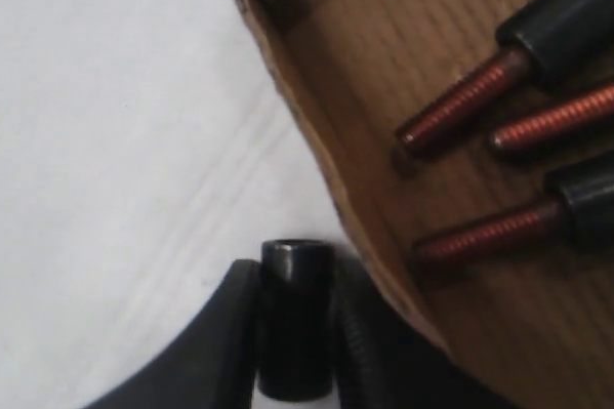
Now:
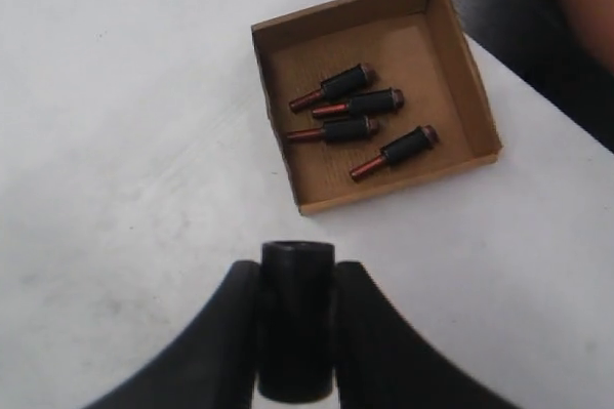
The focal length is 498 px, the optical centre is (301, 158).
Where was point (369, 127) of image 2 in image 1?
out of view
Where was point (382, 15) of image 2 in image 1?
out of view
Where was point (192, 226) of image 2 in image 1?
out of view
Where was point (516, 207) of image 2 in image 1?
out of view
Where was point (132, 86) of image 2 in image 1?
out of view
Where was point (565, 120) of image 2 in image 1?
out of view
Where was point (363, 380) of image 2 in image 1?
on the gripper
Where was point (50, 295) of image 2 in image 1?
out of view
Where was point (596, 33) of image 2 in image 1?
out of view
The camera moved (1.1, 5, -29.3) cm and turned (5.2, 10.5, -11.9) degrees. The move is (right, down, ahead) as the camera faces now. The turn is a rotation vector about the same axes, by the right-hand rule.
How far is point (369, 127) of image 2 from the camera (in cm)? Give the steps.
In image 1: out of view, so can't triangulate
Estimated depth: about 39.4 cm
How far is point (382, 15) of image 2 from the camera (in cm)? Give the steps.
In image 1: out of view, so can't triangulate
Estimated depth: about 42.4 cm
